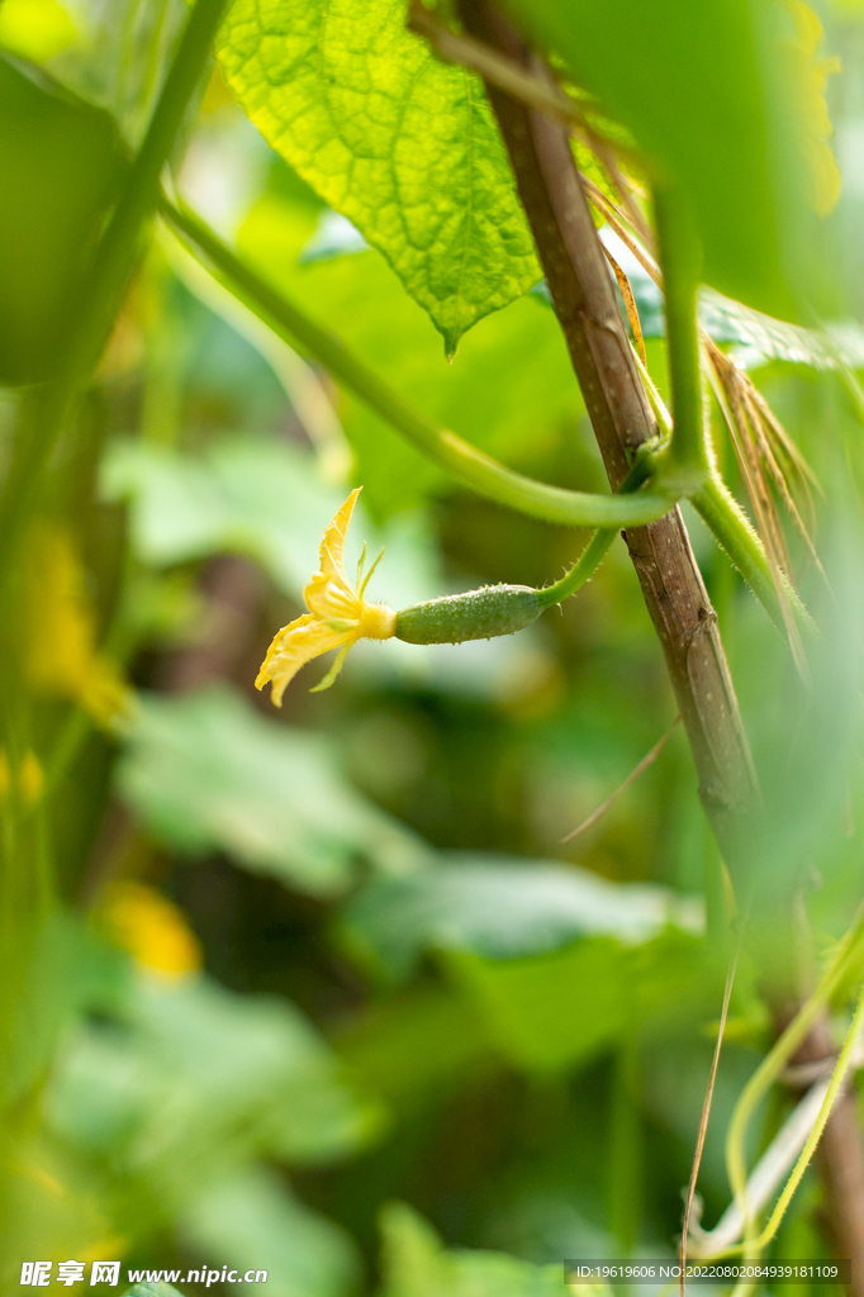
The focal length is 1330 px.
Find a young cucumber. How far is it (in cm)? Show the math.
Position in the image: (469, 614)
Opposite edges: (395, 630), (540, 602)
Apparent span = sqrt((540 - 395)^2 + (630 - 602)^2) = 148 px
Actual span ≈ 3.1 cm
Distance = focal length * actual span / apparent span = 1330 * 3.1 / 148 = 27.9 cm
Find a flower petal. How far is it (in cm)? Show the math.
Position in the image: (337, 541)
Opposite edges: (331, 580), (356, 487)
Apparent span = sqrt((356 - 331)^2 + (580 - 487)^2) = 96 px
Actual span ≈ 2.2 cm
Distance = focal length * actual span / apparent span = 1330 * 2.2 / 96 = 30.5 cm
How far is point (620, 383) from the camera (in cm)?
29.7
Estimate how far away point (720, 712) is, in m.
0.32
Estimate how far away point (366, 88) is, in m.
0.32
